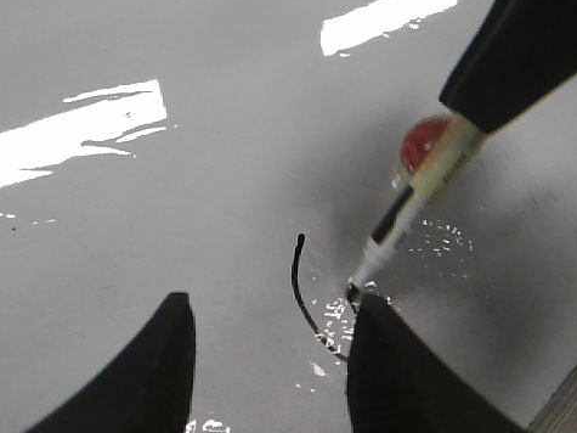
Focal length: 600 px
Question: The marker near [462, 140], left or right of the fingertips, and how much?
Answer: 75 millimetres to the right

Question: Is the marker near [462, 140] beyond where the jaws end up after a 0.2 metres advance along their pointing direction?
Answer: no

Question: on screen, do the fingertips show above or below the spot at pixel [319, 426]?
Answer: above

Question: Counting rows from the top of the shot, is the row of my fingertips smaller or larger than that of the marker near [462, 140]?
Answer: larger

